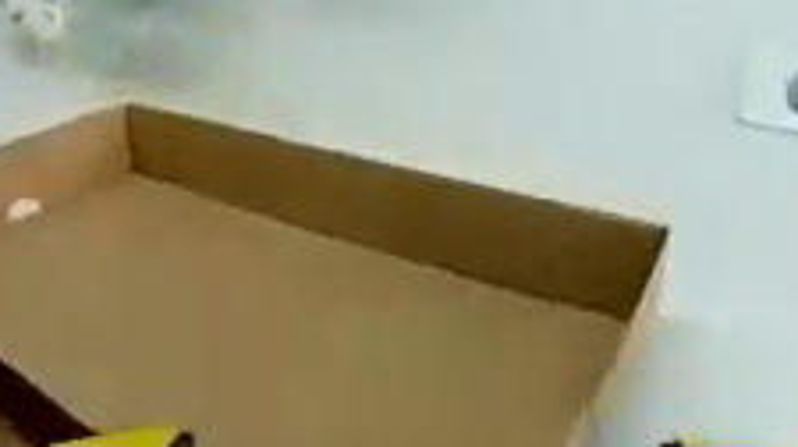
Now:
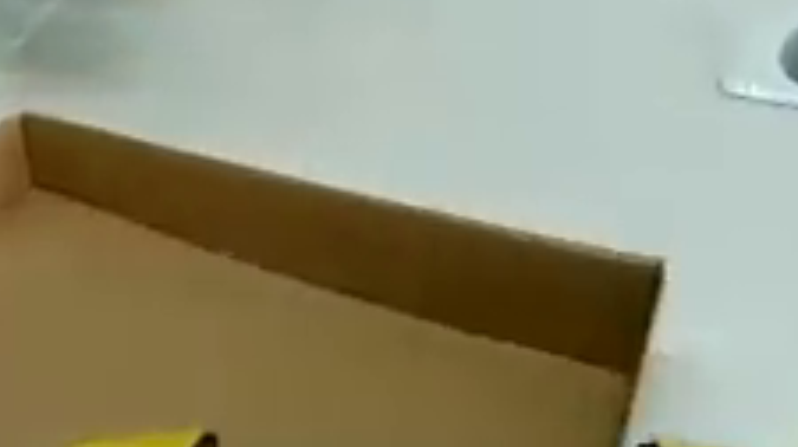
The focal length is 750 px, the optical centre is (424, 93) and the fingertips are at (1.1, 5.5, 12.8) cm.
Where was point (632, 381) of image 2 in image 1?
[628, 320]
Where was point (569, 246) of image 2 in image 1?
[581, 212]
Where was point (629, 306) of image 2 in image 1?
[632, 263]
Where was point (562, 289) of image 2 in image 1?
[572, 247]
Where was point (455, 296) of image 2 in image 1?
[477, 252]
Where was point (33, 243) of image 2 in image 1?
[127, 214]
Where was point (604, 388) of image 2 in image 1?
[604, 327]
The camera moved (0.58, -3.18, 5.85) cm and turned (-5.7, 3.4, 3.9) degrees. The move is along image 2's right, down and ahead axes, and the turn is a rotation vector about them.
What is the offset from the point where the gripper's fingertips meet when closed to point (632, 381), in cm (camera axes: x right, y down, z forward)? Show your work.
In image 1: (628, 320)
Lens distortion: significant, but it mostly cancels in the depth
Without the rotation = (628, 320) rotated by (5.7, -3.4, -3.9) degrees = (589, 226)
Disparity in y = 226 - 381 = -155 px
Pixels from centre = 226 - 93 = 133 px
Depth = (focal length * move down - pixels from centre * move ahead) / disparity = (750 * (-3.18) - 133 * 5.85) / (-155) = (-2385 - 778.05) / (-155) = -3163.05 / (-155) = 20.4 cm
Right of the camera: about 6.1 cm
Down from the camera: about 8.5 cm
Offset = (right, down, depth) - fingertips = (6.1, 8.5, 20.4) - (1.1, 5.5, 12.8) = (5.0, 3.0, 7.6) cm
Would closing now pinch that exact spot? no
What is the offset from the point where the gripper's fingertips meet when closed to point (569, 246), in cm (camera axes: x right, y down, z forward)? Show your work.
In image 1: (581, 212)
Lens distortion: small
Without the rotation = (581, 212) rotated by (5.7, -3.4, -3.9) degrees = (539, 126)
Disparity in y = 126 - 246 = -120 px
Pixels from centre = 126 - 93 = 33 px
Depth = (focal length * move down - pixels from centre * move ahead) / disparity = (750 * (-3.18) - 33 * 5.85) / (-120) = (-2385 - 193.05) / (-120) = -2578.05 / (-120) = 21.5 cm
Right of the camera = (x - centre x) * depth / focal length = (569 - 424) * 21.5 / 750 = 4.2 cm
Down from the camera = (y - centre y) * depth / focal length = (246 - 93) * 21.5 / 750 = 4.4 cm
Offset = (right, down, depth) - fingertips = (4.2, 4.4, 21.5) - (1.1, 5.5, 12.8) = (3.1, -1.1, 8.7) cm
Would closing now pinch that exact spot? no
